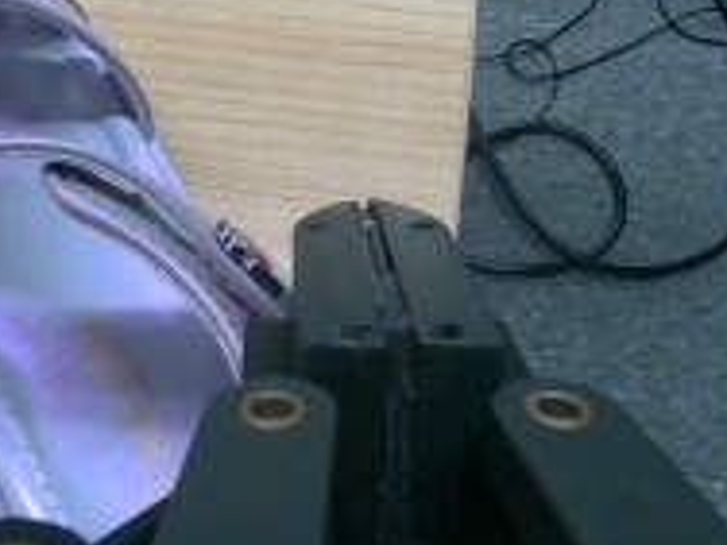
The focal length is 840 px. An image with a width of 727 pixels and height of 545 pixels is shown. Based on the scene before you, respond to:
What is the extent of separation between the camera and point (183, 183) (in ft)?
0.553

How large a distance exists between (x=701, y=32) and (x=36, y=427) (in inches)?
40.20

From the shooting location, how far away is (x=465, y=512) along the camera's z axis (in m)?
0.082

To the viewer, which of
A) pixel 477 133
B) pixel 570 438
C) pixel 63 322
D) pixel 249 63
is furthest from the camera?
pixel 477 133

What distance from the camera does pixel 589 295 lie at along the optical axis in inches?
33.81

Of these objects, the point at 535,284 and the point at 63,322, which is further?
the point at 535,284

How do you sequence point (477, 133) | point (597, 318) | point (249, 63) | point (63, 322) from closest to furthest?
point (63, 322) → point (249, 63) → point (597, 318) → point (477, 133)

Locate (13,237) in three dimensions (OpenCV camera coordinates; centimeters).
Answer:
(-5.8, -0.6, 13.4)

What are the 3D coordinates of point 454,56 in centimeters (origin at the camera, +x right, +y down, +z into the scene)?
(2.0, -4.9, 18.9)

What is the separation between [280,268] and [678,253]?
790mm

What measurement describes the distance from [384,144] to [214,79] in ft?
0.134

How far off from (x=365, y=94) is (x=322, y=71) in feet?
0.037

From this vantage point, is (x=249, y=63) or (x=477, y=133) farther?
(x=477, y=133)

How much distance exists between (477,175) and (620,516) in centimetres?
85.7

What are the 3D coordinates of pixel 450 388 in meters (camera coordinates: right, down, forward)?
(0.008, 0.011, 0.082)

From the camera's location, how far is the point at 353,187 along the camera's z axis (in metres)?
0.173

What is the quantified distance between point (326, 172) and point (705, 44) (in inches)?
37.02

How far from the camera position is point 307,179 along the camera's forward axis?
0.173 m

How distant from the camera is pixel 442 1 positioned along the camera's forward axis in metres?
0.195

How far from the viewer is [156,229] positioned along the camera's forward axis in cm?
12.4

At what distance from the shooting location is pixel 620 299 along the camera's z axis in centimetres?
85.7

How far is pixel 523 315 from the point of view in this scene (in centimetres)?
84.8
